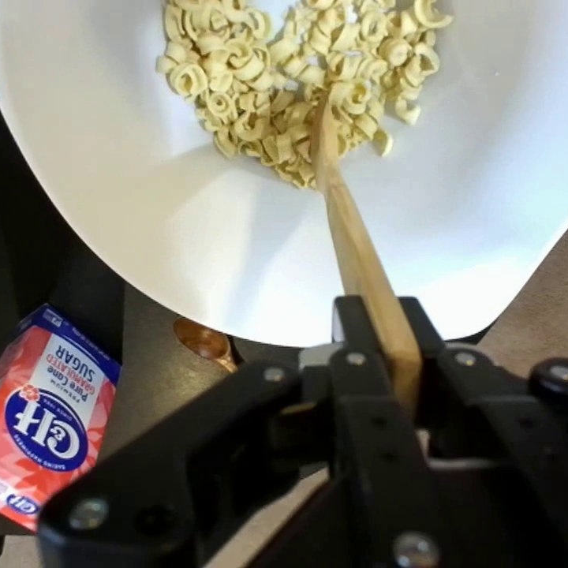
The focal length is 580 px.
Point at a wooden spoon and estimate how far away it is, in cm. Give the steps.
Pixel: (205, 341)
Edges: (174, 324), (232, 356)
Size in pixels = √((232 - 174)² + (356 - 324)²) = 66 px
True size ≈ 6.3 cm
Distance from the camera = focal length · true size / size in pixels = 580 · 6.3 / 66 = 55.4 cm
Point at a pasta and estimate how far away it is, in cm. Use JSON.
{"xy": [349, 54], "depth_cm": 31.3}
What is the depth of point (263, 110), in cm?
32.3
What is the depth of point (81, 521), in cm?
8.1
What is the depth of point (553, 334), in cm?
151.6
